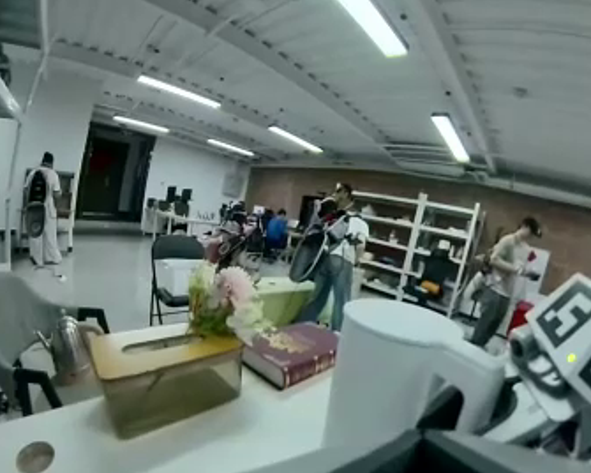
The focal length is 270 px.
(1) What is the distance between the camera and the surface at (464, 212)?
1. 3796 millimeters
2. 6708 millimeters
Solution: 1
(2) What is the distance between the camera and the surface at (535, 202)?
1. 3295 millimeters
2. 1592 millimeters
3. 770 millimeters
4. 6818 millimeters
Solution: 1
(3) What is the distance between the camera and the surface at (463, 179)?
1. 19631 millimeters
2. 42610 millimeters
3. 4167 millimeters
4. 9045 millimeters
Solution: 3
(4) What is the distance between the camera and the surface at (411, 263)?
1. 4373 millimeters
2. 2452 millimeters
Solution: 1
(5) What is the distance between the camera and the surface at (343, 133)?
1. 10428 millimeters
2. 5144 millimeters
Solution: 2
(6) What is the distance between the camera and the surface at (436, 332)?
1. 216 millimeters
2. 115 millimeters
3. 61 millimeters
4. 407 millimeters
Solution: 1
